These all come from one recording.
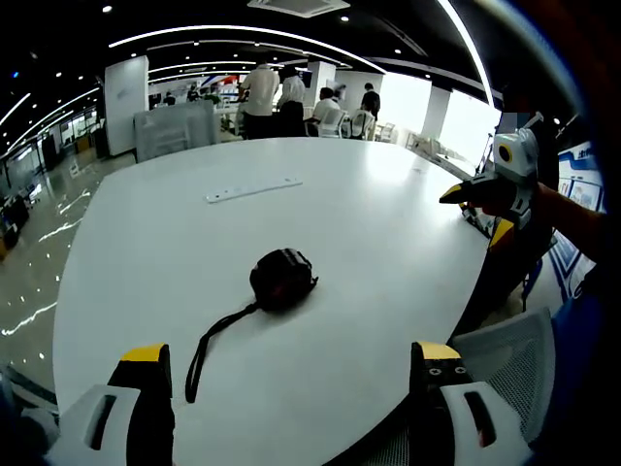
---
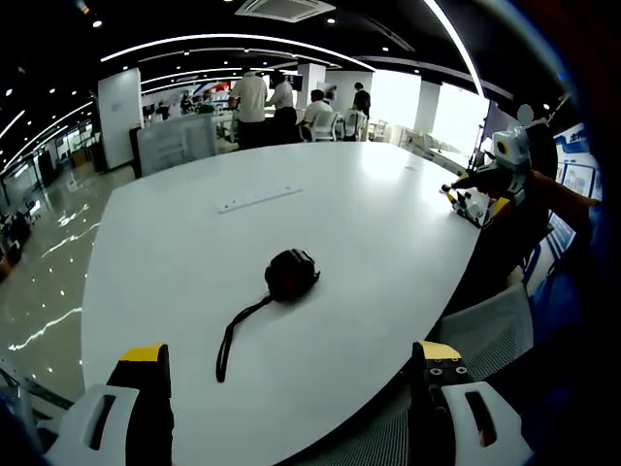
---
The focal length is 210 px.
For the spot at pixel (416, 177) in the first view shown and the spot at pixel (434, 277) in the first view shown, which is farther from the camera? the spot at pixel (416, 177) in the first view shown
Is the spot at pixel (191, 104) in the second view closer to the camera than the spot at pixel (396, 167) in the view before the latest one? nope
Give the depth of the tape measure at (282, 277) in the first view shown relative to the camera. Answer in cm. 26.1 cm
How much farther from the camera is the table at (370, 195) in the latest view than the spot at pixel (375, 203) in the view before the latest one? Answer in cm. 11.7 cm
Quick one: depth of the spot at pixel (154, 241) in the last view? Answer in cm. 44.1 cm
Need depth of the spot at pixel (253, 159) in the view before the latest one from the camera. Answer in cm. 72.8 cm
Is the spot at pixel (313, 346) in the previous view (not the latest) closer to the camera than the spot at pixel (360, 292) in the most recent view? yep
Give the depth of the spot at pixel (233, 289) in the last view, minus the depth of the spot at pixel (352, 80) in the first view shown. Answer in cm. -359.0 cm
